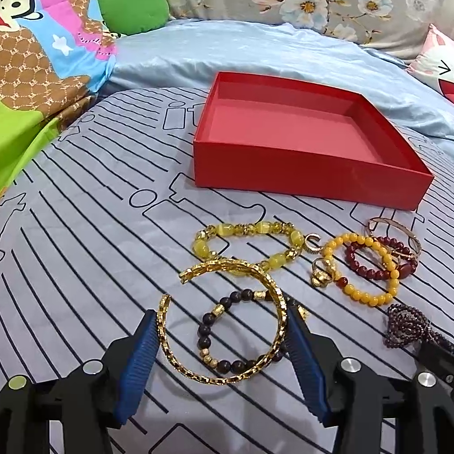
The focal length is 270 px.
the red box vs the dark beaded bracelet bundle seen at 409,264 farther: the red box
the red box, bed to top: 5.2 cm
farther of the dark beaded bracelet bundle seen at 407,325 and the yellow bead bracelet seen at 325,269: the yellow bead bracelet
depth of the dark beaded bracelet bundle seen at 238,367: 14.8 cm
